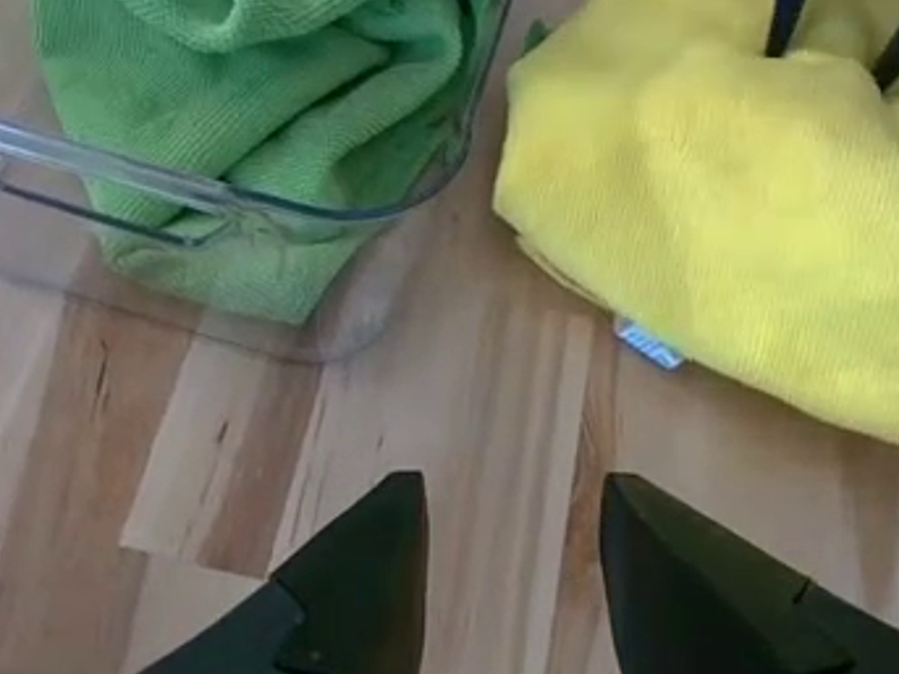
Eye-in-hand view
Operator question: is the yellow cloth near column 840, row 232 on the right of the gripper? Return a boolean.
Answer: true
